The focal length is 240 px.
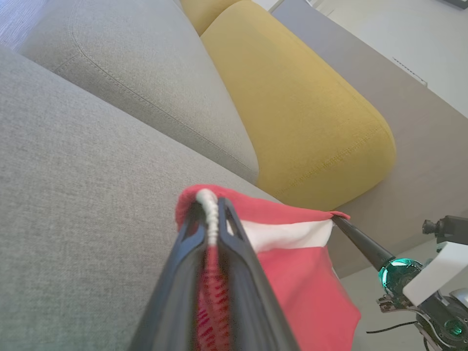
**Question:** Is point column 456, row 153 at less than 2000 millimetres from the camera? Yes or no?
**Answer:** Yes

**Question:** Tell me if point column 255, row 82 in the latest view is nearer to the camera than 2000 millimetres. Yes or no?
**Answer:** Yes

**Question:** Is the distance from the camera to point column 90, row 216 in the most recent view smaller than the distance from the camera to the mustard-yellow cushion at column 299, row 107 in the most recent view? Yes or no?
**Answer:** Yes

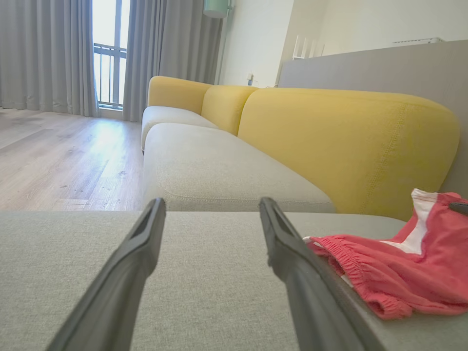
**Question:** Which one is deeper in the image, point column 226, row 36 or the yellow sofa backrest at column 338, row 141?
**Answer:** Point column 226, row 36

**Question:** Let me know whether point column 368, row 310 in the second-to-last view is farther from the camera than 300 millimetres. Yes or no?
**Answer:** Yes

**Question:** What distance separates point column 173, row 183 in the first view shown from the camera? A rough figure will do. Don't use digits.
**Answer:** Two hundred seventeen millimetres

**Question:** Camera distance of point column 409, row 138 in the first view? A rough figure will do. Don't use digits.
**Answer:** Eight hundred forty-three millimetres

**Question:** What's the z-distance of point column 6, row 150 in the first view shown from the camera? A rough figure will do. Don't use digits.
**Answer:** One hundred ten millimetres

